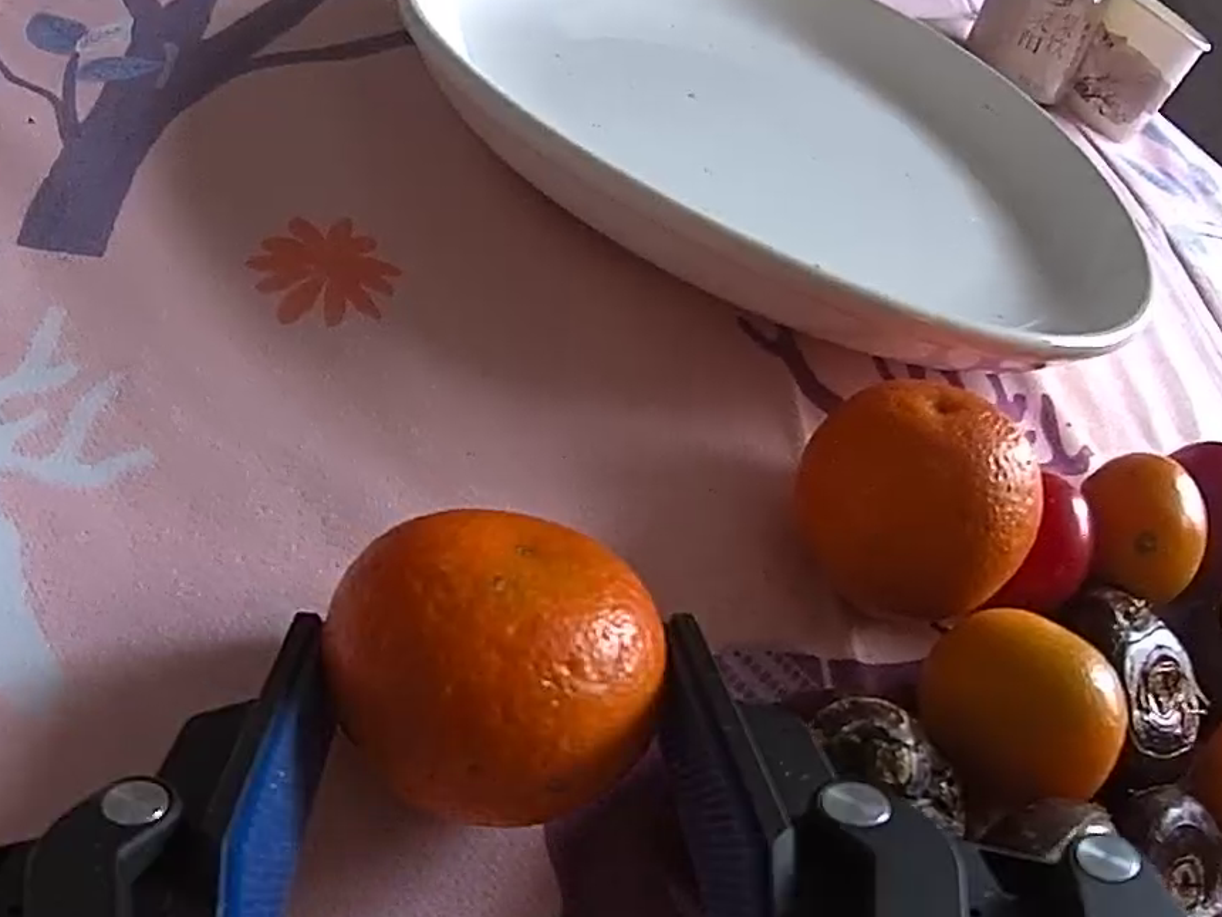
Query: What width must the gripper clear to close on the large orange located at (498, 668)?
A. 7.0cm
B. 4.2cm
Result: B. 4.2cm
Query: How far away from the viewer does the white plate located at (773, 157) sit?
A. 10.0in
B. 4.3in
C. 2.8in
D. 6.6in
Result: A. 10.0in
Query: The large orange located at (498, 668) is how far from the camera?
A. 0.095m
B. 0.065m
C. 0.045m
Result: A. 0.095m
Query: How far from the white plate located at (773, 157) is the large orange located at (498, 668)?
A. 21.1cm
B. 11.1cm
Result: A. 21.1cm
